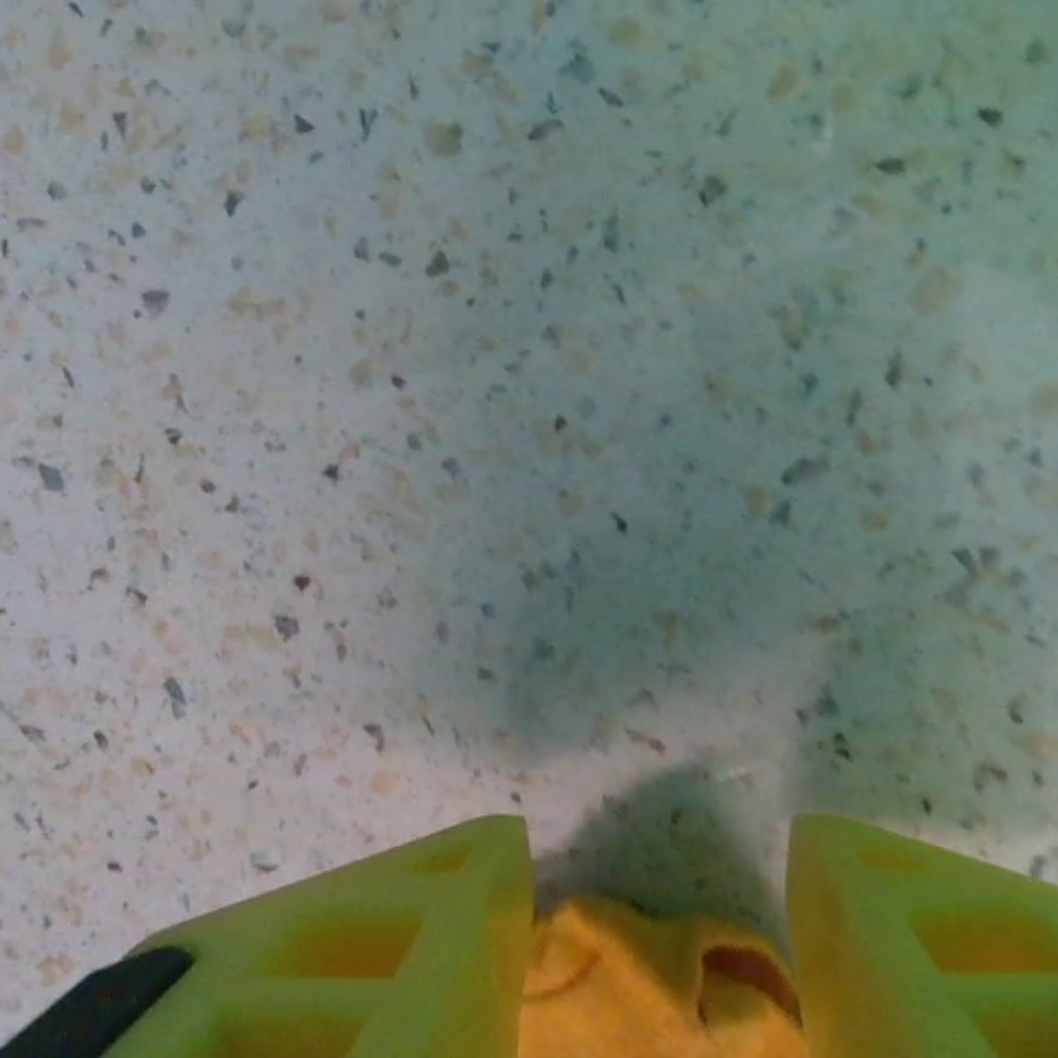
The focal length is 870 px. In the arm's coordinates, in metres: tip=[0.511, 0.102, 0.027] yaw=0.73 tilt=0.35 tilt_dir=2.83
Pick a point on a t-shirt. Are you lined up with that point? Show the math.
T-shirt: pixel (642, 979)
Where the gripper would land: (672, 813)
Gap right in the picture ≈ -0.003 m
Gap up in the picture ≈ -0.018 m
Picture right, in the arm's axes = (cos(yaw), sin(yaw)) = (cos(0.73), sin(0.73)) = (0.745, 0.667)
Picture up, in the arm's axes = (-sin(yaw), cos(yaw)) = (-0.667, 0.745)
Move = gap right * picture right + gap up * picture up = -0.003 * (0.745, 0.667) + (-0.018) * (-0.667, 0.745) = (0.010, -0.015) m
Target = tip + move = (0.511, 0.102) + (0.010, -0.015) = (0.521, 0.087) m
Distance to move = sqrt(0.010^2 + (-0.015)^2) = 0.018 m
Lined up (within 0.02 m)? 0.018 < 0.02, so yes
